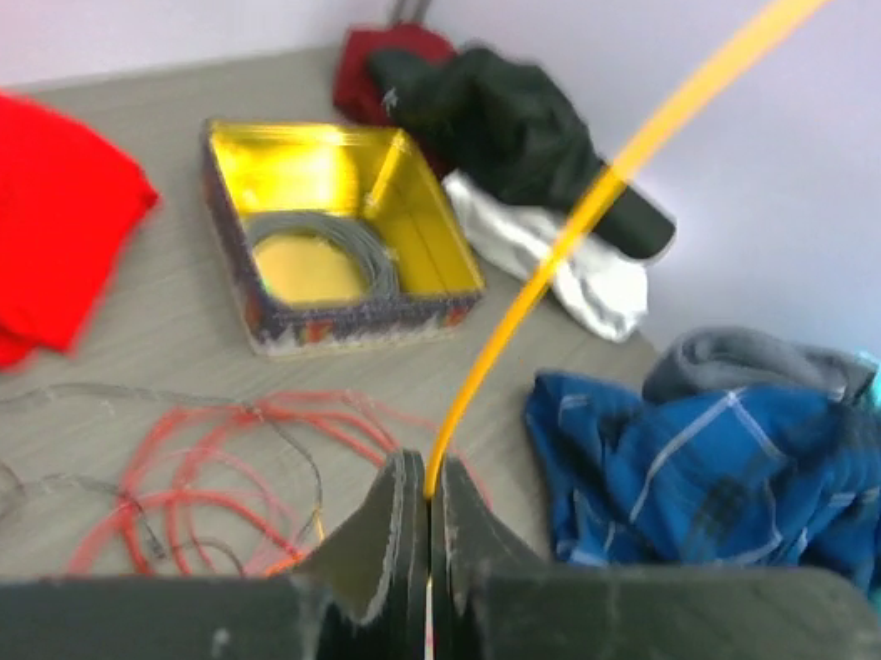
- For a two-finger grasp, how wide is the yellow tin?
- 17.8 centimeters
